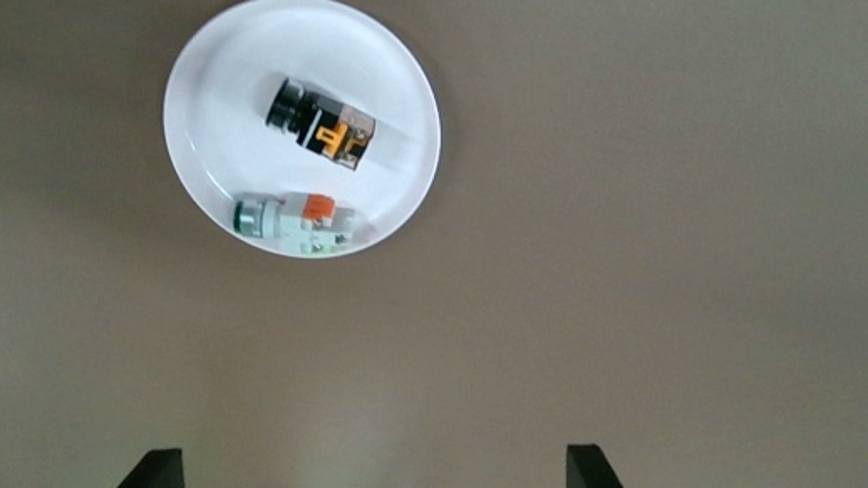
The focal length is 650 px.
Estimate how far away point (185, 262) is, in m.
0.498
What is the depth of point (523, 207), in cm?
47.3
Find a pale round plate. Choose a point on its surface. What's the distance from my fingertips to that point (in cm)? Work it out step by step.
Where the fingertips would meet: pixel (375, 458), depth ≈ 16.4 cm
Pale round plate: pixel (310, 39), depth ≈ 41.5 cm
Forward = object depth - fingertip depth = 41.5 - 16.4 = 25.1 cm
Right of the fingertips ≈ -5.8 cm
Down from the fingertips ≈ -17.7 cm
Total distance = √(forward² + right² + down²) = √(25.1² + (-5.8)² + (-17.7)²) = 31.3 cm
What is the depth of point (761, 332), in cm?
52.1
